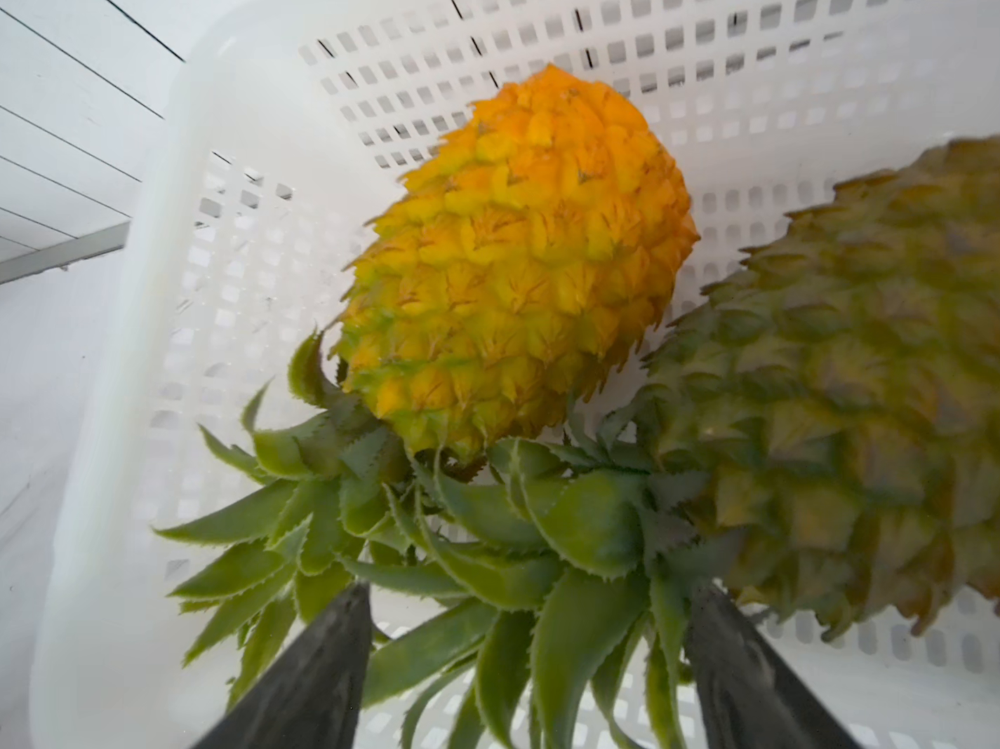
Q1. Wedging a spacer between the orange pineapple near (518, 252) and the greenish pineapple near (935, 376), should it be placed just right or left of the greenish pineapple near (935, 376) in the image?
A1. left

Q2. Would tapping the greenish pineapple near (935, 376) from the right move it closer to the middle of the image?
A2. yes

